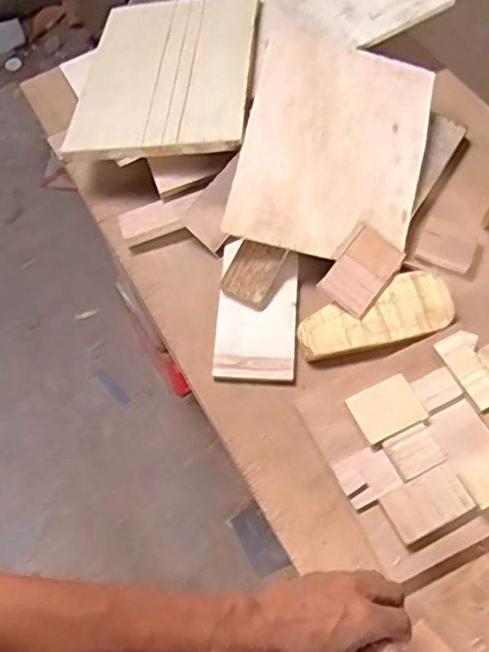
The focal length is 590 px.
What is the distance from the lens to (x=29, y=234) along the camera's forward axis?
1681mm

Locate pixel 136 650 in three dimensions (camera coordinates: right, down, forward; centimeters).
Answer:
(-7.1, 21.1, 38.4)

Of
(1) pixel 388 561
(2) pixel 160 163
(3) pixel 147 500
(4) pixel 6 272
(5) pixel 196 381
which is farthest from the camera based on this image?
(4) pixel 6 272

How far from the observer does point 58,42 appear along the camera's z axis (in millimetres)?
2013

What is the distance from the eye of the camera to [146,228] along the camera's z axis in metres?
0.718

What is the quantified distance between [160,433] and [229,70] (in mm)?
918

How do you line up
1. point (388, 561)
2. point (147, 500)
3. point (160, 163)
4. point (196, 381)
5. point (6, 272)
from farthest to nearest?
point (6, 272) > point (147, 500) > point (160, 163) > point (196, 381) > point (388, 561)

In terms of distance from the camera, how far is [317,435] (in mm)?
592

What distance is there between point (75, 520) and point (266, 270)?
0.981 m

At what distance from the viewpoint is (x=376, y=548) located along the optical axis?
546mm

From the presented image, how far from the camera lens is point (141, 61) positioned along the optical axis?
0.778m

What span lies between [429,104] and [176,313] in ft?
1.317

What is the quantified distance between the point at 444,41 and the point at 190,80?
56.9 centimetres

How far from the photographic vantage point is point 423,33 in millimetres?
1073

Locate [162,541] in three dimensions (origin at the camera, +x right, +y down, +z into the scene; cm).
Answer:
(-18.7, 48.8, 133.3)

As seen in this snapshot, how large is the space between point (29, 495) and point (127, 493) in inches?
9.20

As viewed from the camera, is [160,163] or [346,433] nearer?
[346,433]

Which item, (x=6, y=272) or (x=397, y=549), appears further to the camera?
(x=6, y=272)

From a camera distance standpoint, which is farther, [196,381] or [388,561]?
[196,381]

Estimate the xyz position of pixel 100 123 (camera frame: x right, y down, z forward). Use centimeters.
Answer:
(-18.1, -25.6, 73.5)

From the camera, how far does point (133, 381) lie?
4.797 feet

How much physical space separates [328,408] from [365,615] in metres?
0.212

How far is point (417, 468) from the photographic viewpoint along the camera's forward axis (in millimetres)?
566
